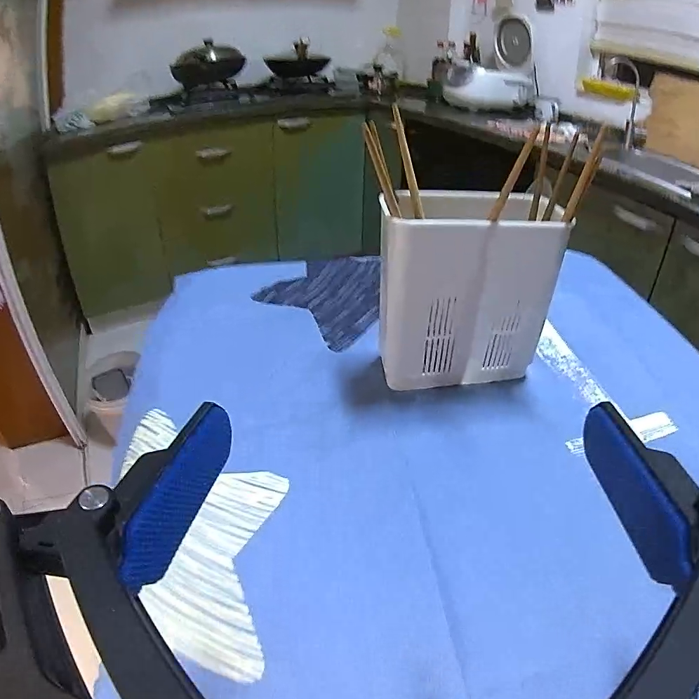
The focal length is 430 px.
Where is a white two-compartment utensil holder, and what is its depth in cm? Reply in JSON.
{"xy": [466, 293], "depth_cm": 32.0}
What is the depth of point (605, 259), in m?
0.934
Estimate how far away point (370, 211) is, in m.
1.844
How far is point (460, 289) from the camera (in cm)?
31.7
